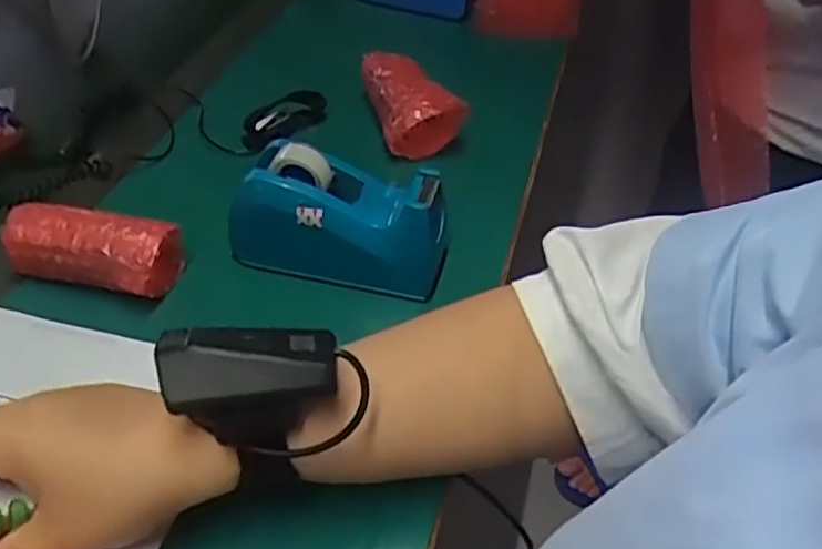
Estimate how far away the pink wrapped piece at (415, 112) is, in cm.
59.4
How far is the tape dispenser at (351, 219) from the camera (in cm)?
46.0
